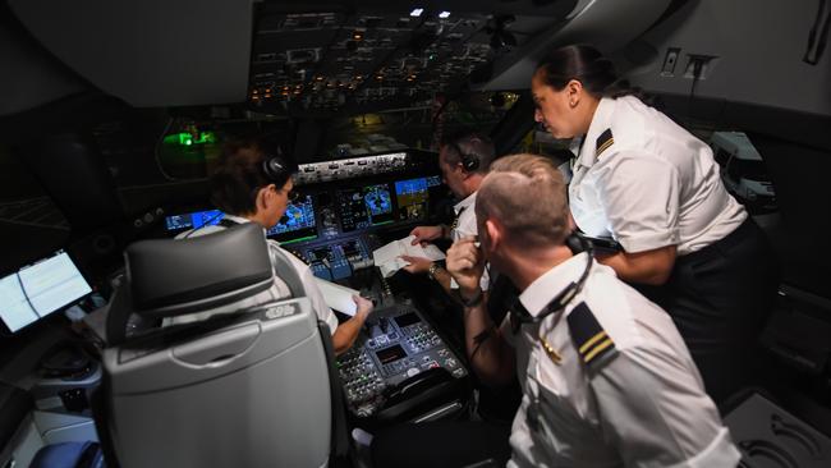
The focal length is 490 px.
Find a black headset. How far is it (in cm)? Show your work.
Pixel: (559, 298)
Edges: (513, 331), (593, 253)
Size in pixels = √((593 - 513)² + (331 - 253)²) = 112 px
True size ≈ 19.8 cm
Distance from the camera = focal length · true size / size in pixels = 490 · 19.8 / 112 = 86.6 cm
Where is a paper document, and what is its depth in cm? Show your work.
Pixel: (400, 249)
Edges: (375, 260), (437, 248)
Size in pixels = √((437 - 375)² + (260 - 248)²) = 63 px
True size ≈ 22.2 cm
Distance from the camera = focal length · true size / size in pixels = 490 · 22.2 / 63 = 172.7 cm
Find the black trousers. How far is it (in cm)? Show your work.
Pixel: (722, 304)
Edges: (710, 395), (748, 218)
Size in pixels = √((748 - 710)² + (395 - 218)²) = 181 px
True size ≈ 48.1 cm
Distance from the camera = focal length · true size / size in pixels = 490 · 48.1 / 181 = 130.2 cm
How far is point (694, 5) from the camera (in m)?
1.476
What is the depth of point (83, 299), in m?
1.441
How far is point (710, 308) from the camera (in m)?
1.278
